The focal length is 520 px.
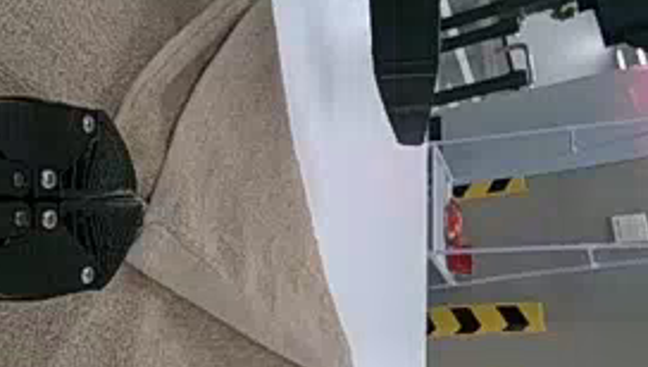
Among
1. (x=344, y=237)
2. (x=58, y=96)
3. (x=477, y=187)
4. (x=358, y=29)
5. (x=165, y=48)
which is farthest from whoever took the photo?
(x=477, y=187)

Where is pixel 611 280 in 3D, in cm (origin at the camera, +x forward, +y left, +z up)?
(198.0, -109.6, -36.9)

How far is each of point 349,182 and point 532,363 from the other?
2.366 m

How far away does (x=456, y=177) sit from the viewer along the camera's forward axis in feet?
8.430

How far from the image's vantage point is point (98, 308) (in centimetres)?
19.2

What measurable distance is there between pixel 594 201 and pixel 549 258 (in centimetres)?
32.0

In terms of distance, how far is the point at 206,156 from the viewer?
0.828 ft

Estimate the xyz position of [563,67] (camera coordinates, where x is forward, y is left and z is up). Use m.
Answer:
(8.182, -3.742, 1.806)

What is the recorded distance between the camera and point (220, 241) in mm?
248

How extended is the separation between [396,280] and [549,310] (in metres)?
1.760

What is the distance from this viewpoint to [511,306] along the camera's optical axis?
2093 mm

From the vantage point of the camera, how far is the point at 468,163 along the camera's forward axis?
2.586m

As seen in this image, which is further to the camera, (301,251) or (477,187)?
(477,187)

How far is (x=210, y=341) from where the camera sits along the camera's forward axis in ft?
0.788

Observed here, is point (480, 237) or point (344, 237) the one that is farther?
point (480, 237)

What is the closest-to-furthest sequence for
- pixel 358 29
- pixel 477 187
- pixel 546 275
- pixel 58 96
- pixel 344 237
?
pixel 58 96 < pixel 344 237 < pixel 358 29 < pixel 546 275 < pixel 477 187

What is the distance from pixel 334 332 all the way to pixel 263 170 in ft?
0.364

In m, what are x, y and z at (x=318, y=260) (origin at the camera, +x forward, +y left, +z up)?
(0.329, 0.004, -0.049)

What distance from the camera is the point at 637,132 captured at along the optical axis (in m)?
2.228

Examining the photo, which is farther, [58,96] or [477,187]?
[477,187]

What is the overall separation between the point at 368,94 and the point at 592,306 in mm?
1810

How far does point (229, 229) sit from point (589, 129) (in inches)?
95.58

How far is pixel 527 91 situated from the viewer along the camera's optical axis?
268.0 cm
